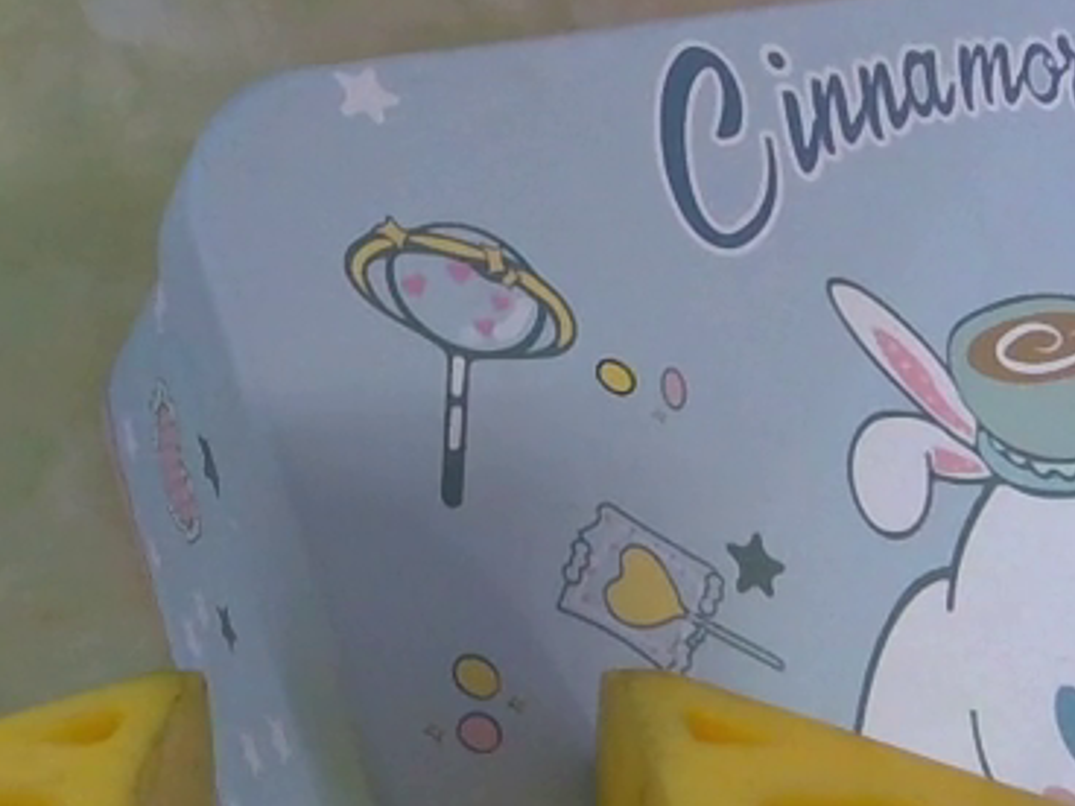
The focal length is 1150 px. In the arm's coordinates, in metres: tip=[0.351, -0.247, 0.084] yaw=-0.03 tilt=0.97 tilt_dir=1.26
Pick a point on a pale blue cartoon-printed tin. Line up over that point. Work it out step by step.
Pale blue cartoon-printed tin: at (831, 357)
Spot straight below the gripper: (398, 655)
Error right in the picture ≈ 0.044 m
Error up in the picture ≈ 0.030 m
Picture right, in the arm's axes = (cos(yaw), sin(yaw)) = (cos(-0.03), sin(-0.03)) = (1.000, -0.030)
Picture up, in the arm's axes = (-sin(yaw), cos(yaw)) = (0.030, 1.000)
Move = error right × picture right + error up × picture up = 0.044 × (1.000, -0.030) + 0.030 × (0.030, 1.000) = (0.045, 0.029) m
New position = tip + move = (0.351, -0.247) + (0.045, 0.029) = (0.396, -0.218) m
Length of the move = √(0.045² + 0.029²) = 0.054 m
Lined up before the move (within 0.02 m)? 0.054 ≥ 0.02, so no
